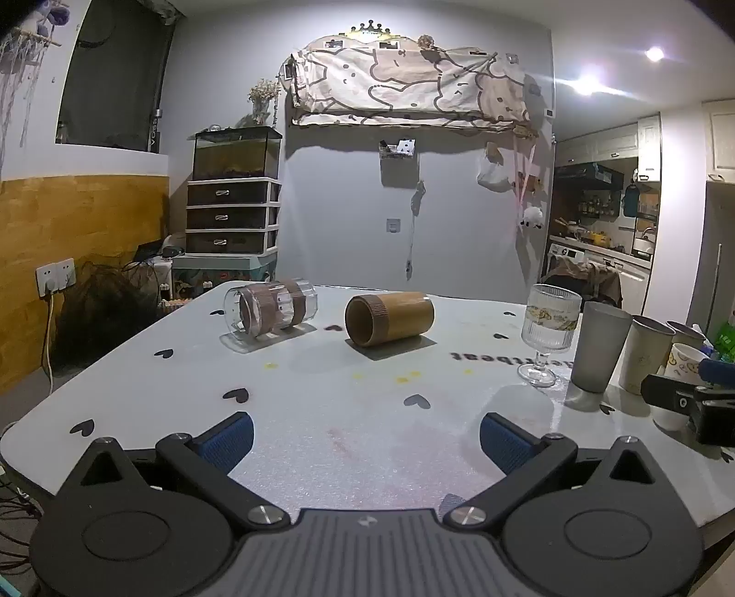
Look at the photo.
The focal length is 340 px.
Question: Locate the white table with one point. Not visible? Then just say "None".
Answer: <350, 440>

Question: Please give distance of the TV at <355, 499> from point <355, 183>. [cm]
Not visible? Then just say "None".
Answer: None

